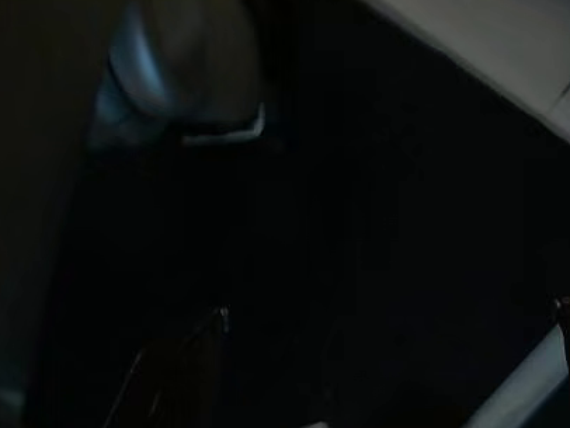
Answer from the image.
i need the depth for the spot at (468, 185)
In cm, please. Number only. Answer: 59.2
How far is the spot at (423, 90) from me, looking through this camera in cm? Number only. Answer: 58.9
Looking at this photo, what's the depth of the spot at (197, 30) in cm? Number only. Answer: 26.9
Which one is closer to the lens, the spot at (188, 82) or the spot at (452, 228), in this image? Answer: spot at (188, 82)
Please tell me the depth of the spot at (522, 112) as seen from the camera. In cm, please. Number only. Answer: 58.1
